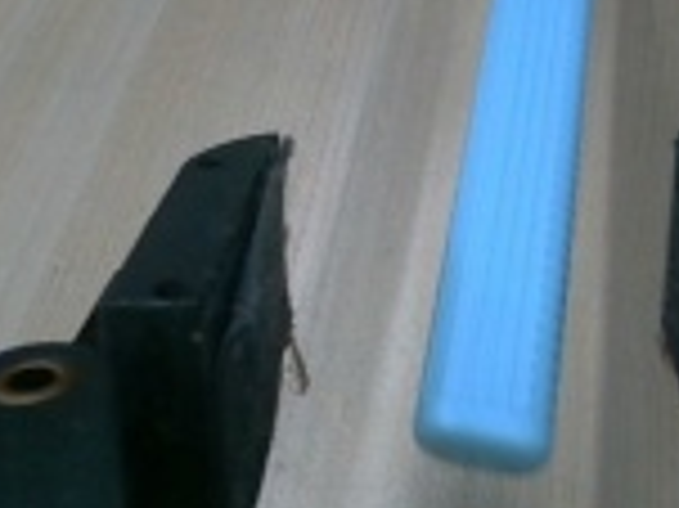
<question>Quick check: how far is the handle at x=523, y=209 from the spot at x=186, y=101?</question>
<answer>Close to 10.5 centimetres.</answer>
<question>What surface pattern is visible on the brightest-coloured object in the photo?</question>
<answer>It has fine parallel ridges running along its length.</answer>
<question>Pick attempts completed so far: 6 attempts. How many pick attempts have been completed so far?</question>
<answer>6 attempts.</answer>
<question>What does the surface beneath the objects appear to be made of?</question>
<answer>It appears to be made of wood or a wood-effect laminate.</answer>
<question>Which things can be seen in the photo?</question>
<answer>A long blue ridged object, dark gripper parts at the left and right, and a pale streaked surface are in view.</answer>
